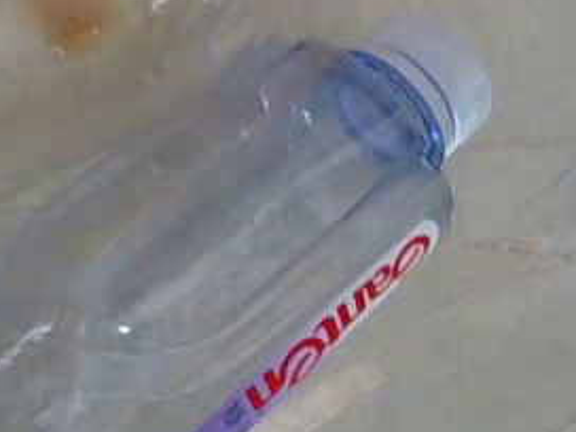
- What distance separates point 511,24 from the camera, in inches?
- 9.4 in
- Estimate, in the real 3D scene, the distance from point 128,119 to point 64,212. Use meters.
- 0.026 m
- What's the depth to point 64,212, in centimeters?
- 18.0 cm
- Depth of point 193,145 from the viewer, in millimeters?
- 194 mm
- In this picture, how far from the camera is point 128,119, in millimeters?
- 186 mm
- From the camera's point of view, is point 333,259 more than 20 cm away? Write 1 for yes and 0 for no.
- 0
